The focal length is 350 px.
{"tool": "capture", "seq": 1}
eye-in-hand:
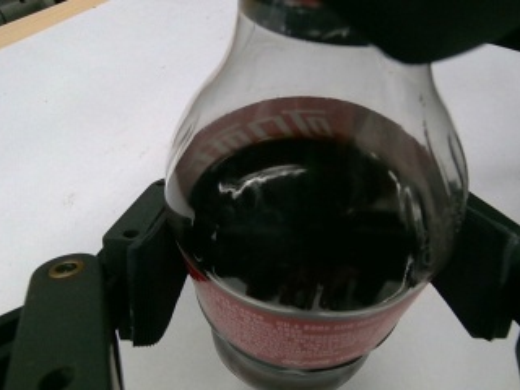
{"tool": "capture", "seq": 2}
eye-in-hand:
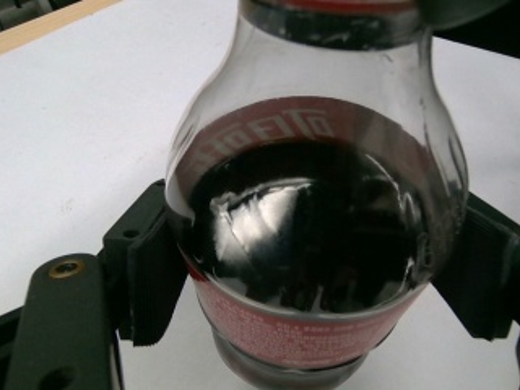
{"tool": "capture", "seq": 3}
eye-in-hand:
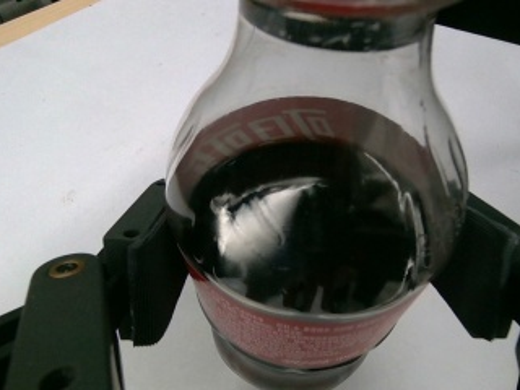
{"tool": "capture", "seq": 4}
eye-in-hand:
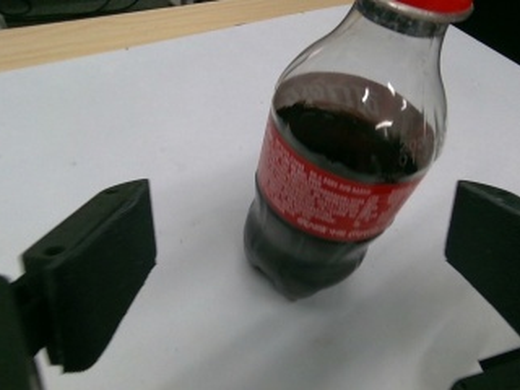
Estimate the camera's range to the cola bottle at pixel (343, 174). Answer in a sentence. The depth of the cola bottle at pixel (343, 174) is 11.7 cm.
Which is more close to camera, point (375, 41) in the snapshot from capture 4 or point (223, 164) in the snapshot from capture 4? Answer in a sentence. Point (375, 41) in the snapshot from capture 4 and point (223, 164) in the snapshot from capture 4 differ in depth, and the closer of them is point (375, 41) in the snapshot from capture 4.
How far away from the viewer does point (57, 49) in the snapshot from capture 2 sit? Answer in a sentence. Point (57, 49) in the snapshot from capture 2 has a depth from the camera of 36.6 cm.
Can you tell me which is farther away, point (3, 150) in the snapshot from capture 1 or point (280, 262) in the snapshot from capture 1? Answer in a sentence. Given point (3, 150) in the snapshot from capture 1 and point (280, 262) in the snapshot from capture 1, the farther one from the lens is point (3, 150) in the snapshot from capture 1.
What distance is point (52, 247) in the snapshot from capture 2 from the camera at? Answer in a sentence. The range from the camera to point (52, 247) in the snapshot from capture 2 is 21.8 cm.
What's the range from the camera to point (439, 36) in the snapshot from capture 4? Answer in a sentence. From where the picture was taken, point (439, 36) in the snapshot from capture 4 is about 10.8 cm away.
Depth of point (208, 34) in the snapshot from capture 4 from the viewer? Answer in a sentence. Point (208, 34) in the snapshot from capture 4 appears at a camera distance of 32.6 cm.
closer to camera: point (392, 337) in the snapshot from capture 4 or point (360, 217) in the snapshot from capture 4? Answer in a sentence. From the camera's viewpoint, the closer of point (392, 337) in the snapshot from capture 4 and point (360, 217) in the snapshot from capture 4 is point (360, 217) in the snapshot from capture 4.
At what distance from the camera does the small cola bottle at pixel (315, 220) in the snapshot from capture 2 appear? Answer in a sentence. The small cola bottle at pixel (315, 220) in the snapshot from capture 2 appears at a camera distance of 6.3 cm.
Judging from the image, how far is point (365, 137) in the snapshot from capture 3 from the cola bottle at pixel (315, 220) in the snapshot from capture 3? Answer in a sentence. A straight line from point (365, 137) in the snapshot from capture 3 to the cola bottle at pixel (315, 220) in the snapshot from capture 3 would be 1.7 cm long.
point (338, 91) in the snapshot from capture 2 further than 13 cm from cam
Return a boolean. False
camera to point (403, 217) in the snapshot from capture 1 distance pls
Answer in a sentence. Point (403, 217) in the snapshot from capture 1 appears at a camera distance of 6.3 cm.
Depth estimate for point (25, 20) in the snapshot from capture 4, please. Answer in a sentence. Measured from the camera, point (25, 20) in the snapshot from capture 4 is 125.5 cm away.
